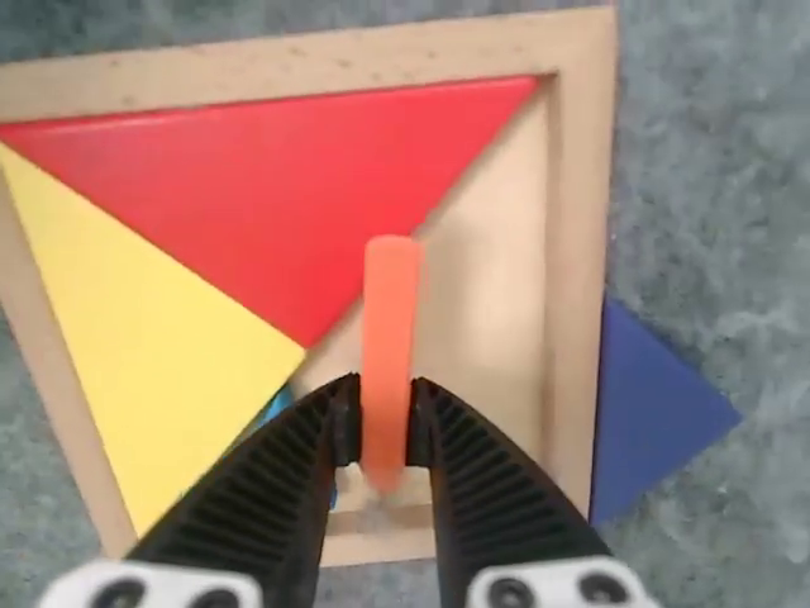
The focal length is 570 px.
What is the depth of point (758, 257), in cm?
13.2
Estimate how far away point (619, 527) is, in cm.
16.4
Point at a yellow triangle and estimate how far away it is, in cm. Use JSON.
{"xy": [152, 355], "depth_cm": 12.9}
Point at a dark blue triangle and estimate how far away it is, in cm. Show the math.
Location: (653, 411)
Edges: (599, 411), (736, 420)
Apparent size = √((736 - 599)² + (420 - 411)²) = 137 px
Real size ≈ 3.5 cm
Distance from the camera = focal length × real size / apparent size = 570 × 3.5 / 137 = 14.6 cm
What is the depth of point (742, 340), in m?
0.141
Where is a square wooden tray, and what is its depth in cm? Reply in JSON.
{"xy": [575, 191], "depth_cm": 11.8}
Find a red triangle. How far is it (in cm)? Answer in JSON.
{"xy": [279, 177], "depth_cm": 11.4}
